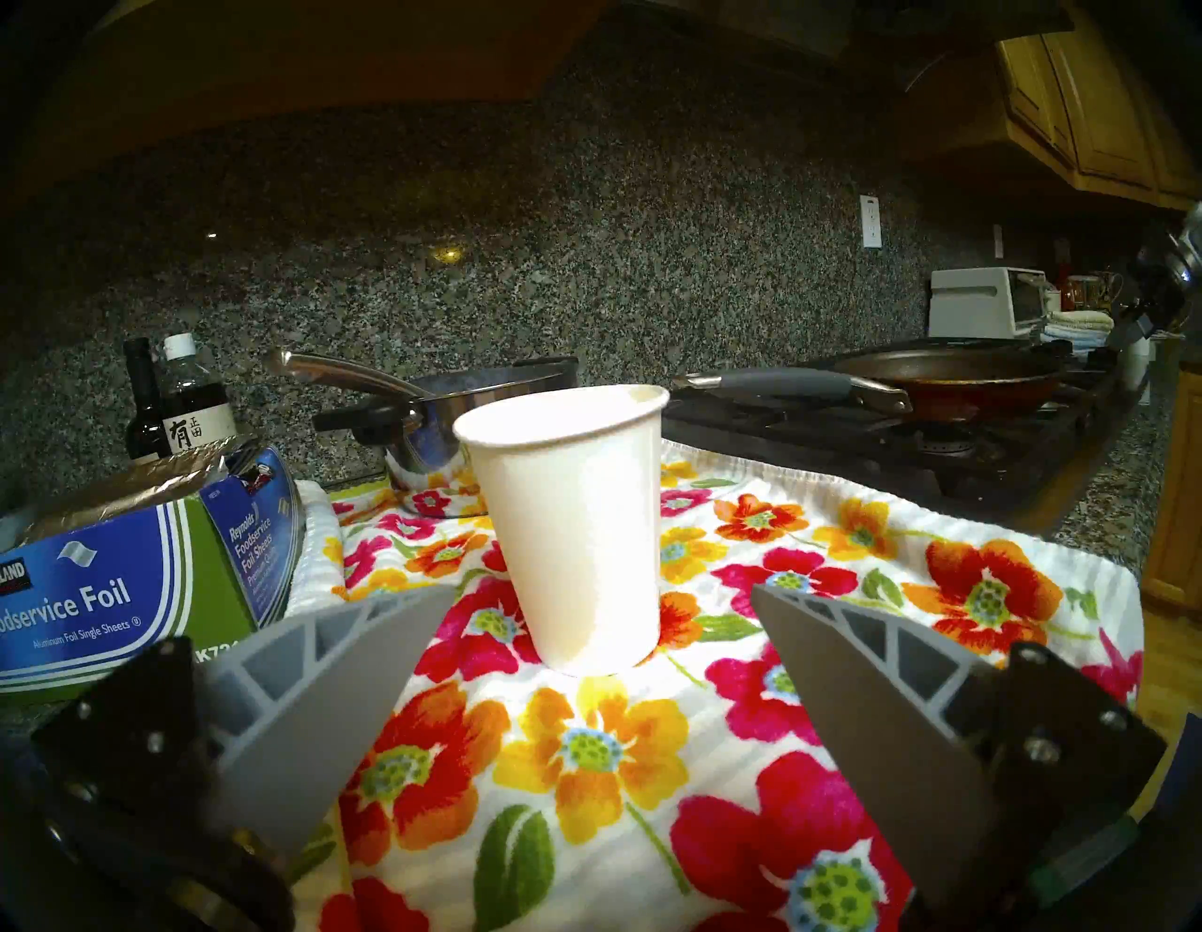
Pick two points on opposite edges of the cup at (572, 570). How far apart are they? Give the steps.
Physical size ≈ 12.5 cm
Edge pixels: (559, 390), (581, 675)
Apparent size = sqrt((581 - 559)^2 + (675 - 390)^2) = 286 px
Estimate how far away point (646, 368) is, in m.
0.730
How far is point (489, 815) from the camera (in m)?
0.127
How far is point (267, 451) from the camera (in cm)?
30.7
